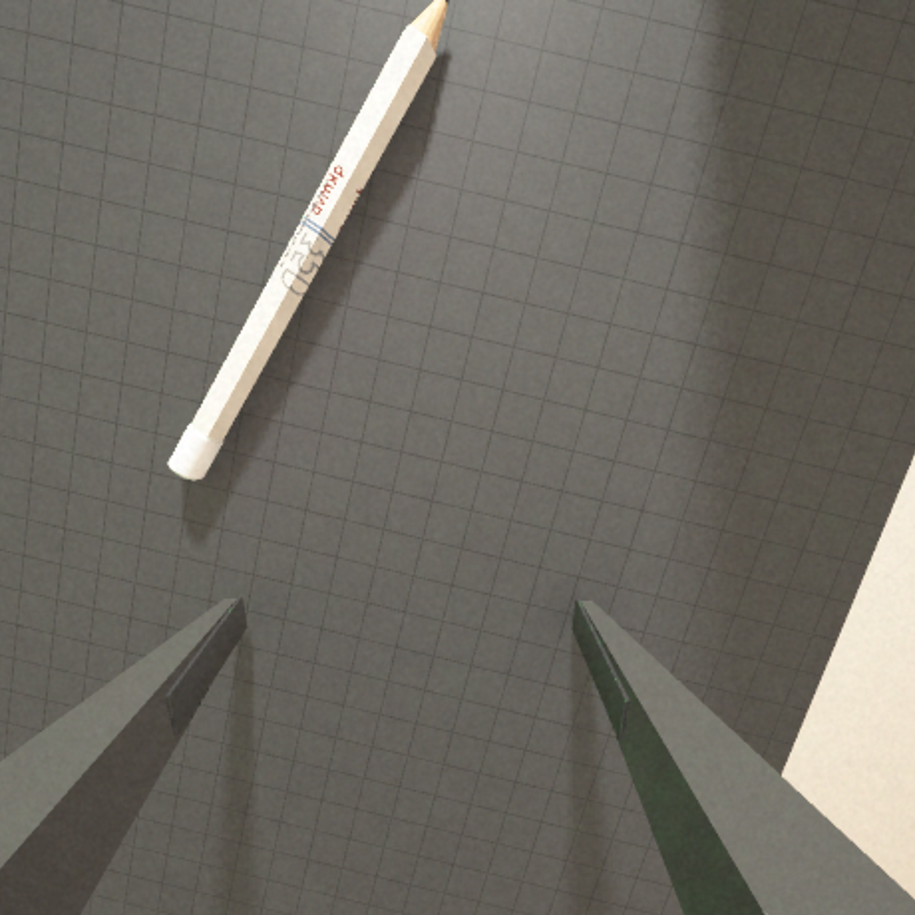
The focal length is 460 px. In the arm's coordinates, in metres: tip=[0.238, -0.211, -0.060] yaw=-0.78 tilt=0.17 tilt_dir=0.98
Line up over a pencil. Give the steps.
Pencil: at (311, 241)
Going straight down, the gripper lands at: (410, 607)
Offset right in the picture: about -0.024 m
Offset up in the picture: about 0.108 m
Picture right, in the arm's axes = (cos(yaw), sin(yaw)) = (cos(-0.78), sin(-0.78)) = (0.711, -0.703)
Picture up, in the arm's axes = (-sin(yaw), cos(yaw)) = (0.703, 0.711)
Move = offset right * picture right + offset up * picture up = -0.024 * (0.711, -0.703) + 0.108 * (0.703, 0.711) = (0.059, 0.094) m
New position = tip + move = (0.238, -0.211) + (0.059, 0.094) = (0.297, -0.117) m
Length of the move = sqrt(0.059^2 + 0.094^2) = 0.111 m
Lined up before moving (within 0.02 m)? 0.111 >= 0.02, so no
